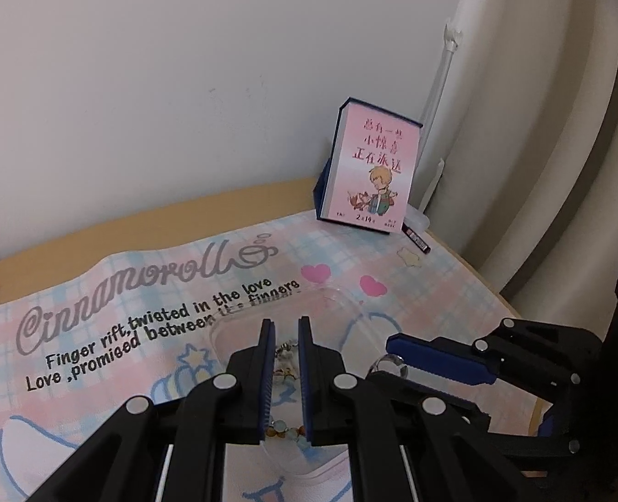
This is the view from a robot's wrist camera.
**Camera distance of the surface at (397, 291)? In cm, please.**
30.1 centimetres

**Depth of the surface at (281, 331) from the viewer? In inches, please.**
9.0 inches

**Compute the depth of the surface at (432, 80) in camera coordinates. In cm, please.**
51.3 centimetres

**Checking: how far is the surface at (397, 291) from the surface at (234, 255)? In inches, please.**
7.0 inches

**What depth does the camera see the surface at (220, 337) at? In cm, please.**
20.7 centimetres

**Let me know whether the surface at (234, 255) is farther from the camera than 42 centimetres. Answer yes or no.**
no

